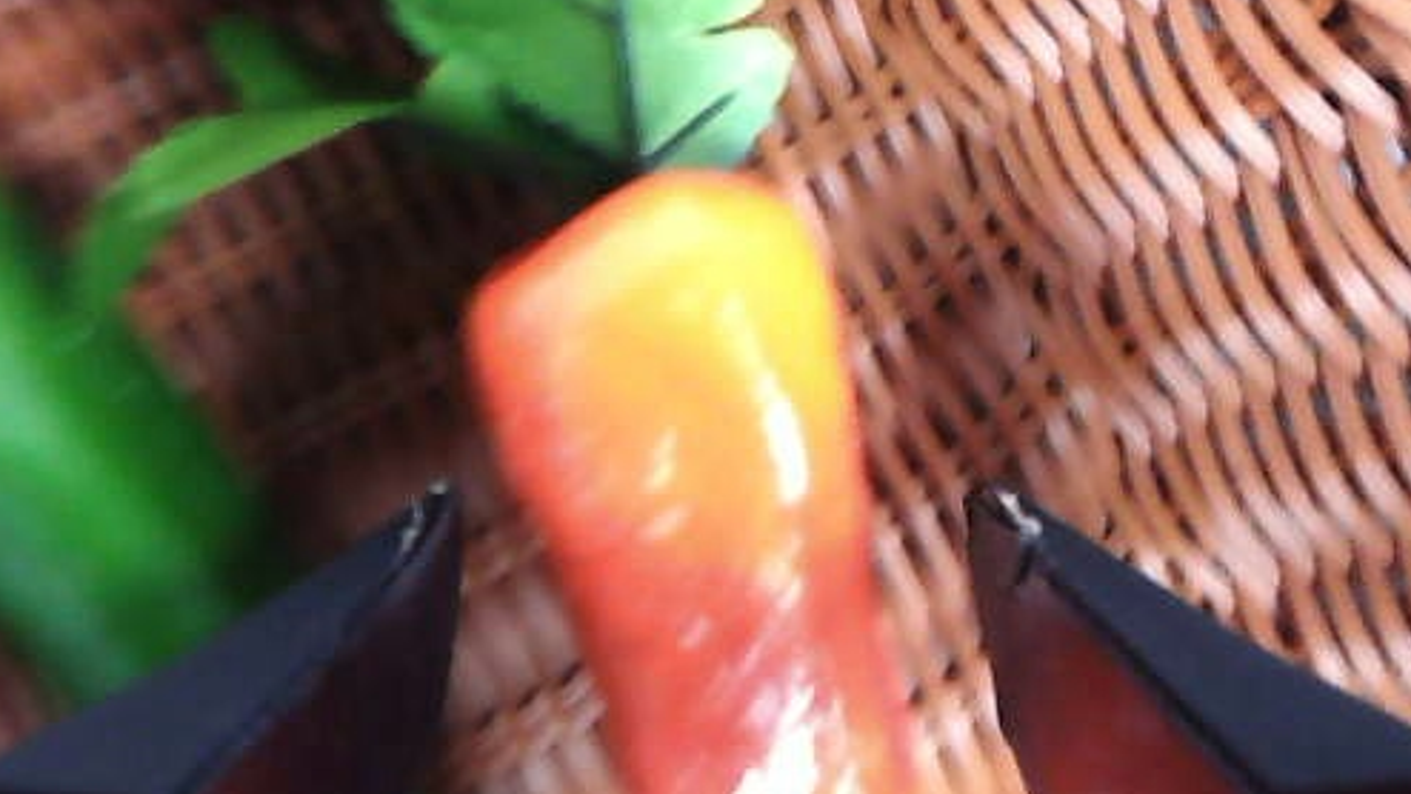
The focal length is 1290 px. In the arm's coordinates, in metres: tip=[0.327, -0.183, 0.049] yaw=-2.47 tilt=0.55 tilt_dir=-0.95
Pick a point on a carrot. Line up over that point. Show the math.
Carrot: at (704, 549)
Spot straight below the gripper: (720, 529)
Gap right in the image ≈ -0.002 m
Gap up in the image ≈ -0.001 m
Image right, in the arm's axes = (cos(yaw), sin(yaw)) = (cos(-2.47), sin(-2.47)) = (-0.783, -0.622)
Image up, in the arm's axes = (-sin(yaw), cos(yaw)) = (0.622, -0.783)
Move = gap right * image right + gap up * image up = -0.002 * (-0.783, -0.622) + (-0.001) * (0.622, -0.783) = (0.001, 0.002) m
Goal = tip + move = (0.327, -0.183) + (0.001, 0.002) = (0.328, -0.181) m
Length of the move = sqrt(0.001^2 + 0.002^2) = 0.002 m
Lined up already (within 0.02 m)? 0.002 < 0.02, so yes
